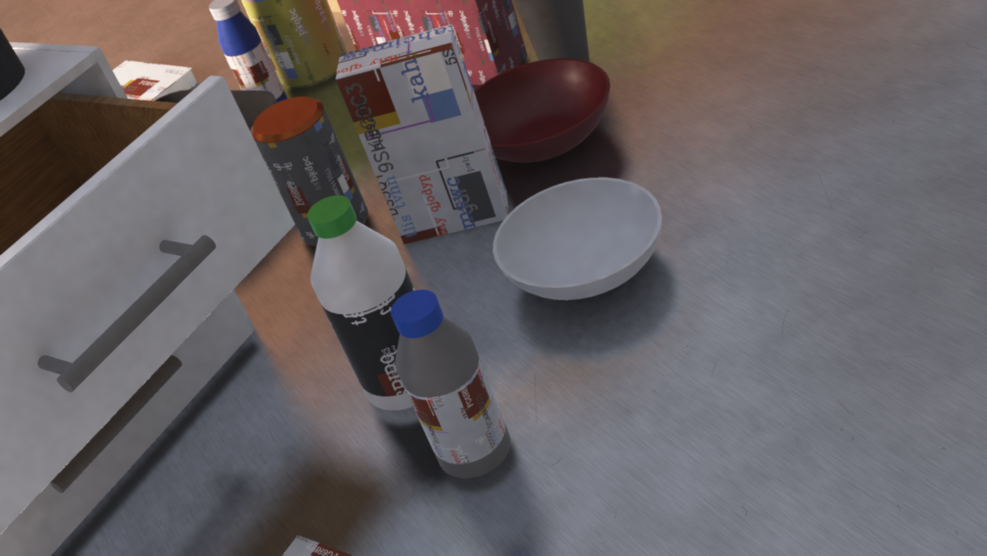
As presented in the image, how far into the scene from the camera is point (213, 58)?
1390mm

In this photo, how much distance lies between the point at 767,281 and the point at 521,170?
282 mm

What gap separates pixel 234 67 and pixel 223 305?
39.8 cm

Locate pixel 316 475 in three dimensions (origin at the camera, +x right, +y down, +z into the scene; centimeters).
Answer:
(-12.5, 14.0, 78.7)

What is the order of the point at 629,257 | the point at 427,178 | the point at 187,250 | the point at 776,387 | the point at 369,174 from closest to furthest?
the point at 187,250, the point at 776,387, the point at 629,257, the point at 427,178, the point at 369,174

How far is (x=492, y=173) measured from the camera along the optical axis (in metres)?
0.93

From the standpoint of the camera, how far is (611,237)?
2.936ft

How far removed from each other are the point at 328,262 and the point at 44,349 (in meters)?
0.19

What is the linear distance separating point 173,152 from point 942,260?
20.61 inches

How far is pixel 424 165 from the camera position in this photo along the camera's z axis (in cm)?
92.1

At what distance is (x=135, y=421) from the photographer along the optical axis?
2.729ft

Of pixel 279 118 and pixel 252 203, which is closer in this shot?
pixel 252 203

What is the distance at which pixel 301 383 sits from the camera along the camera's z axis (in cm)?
86.8

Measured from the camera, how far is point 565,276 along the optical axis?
87.3cm

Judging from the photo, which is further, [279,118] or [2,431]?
[279,118]

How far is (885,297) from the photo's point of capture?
76.9cm

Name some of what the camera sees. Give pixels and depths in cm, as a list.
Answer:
- box [424,134]: 90.2 cm
- can [305,159]: 94.1 cm

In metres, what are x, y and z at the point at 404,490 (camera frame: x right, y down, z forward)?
(-0.060, 0.143, 0.755)
